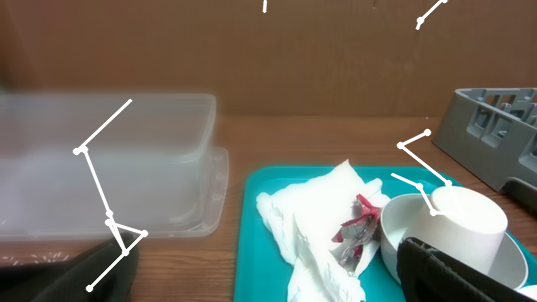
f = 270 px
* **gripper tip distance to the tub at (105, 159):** 22 centimetres
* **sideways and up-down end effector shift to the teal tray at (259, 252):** left: 1 centimetre and down: 15 centimetres
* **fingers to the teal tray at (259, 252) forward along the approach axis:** 14 centimetres
